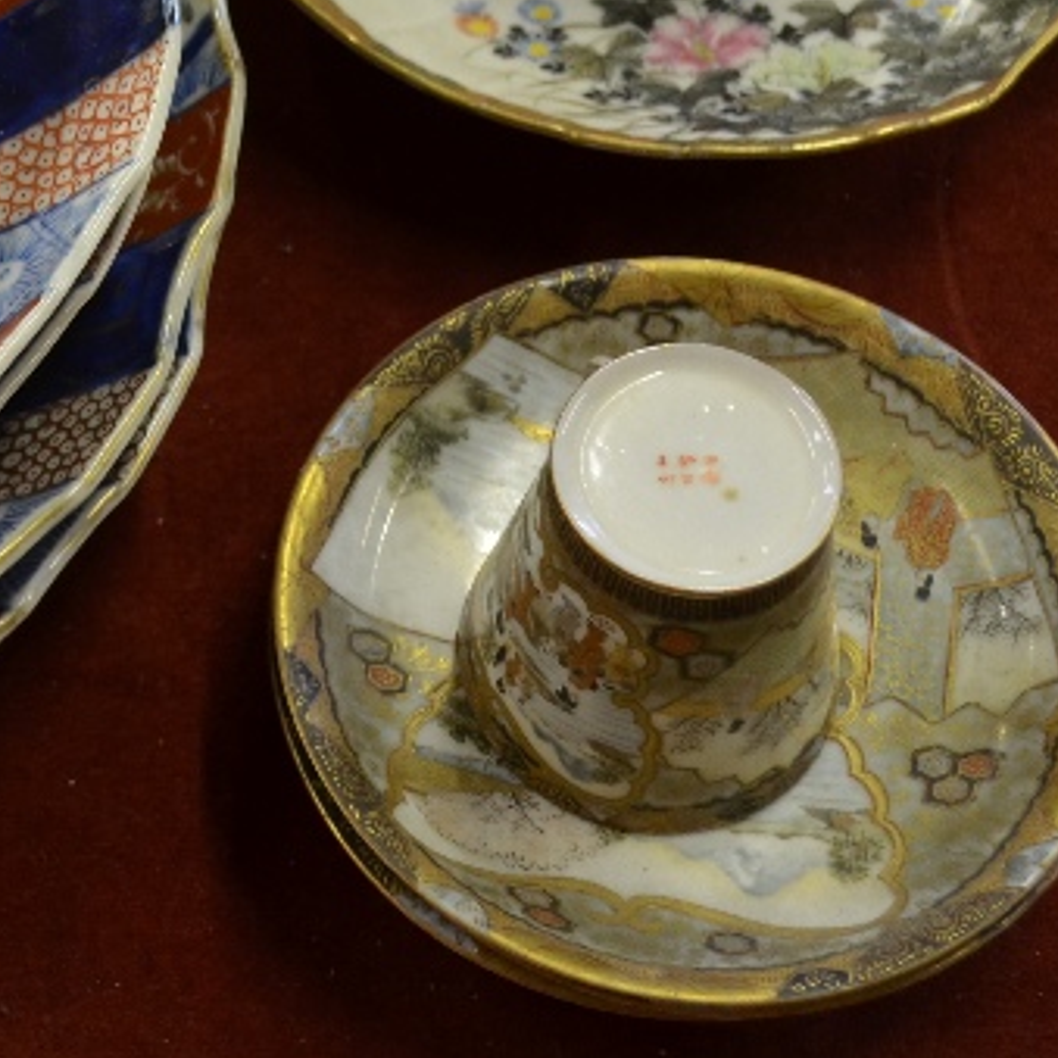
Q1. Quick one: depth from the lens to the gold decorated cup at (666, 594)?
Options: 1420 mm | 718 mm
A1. 718 mm

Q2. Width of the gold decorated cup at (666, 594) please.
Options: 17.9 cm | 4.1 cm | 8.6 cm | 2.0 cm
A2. 8.6 cm

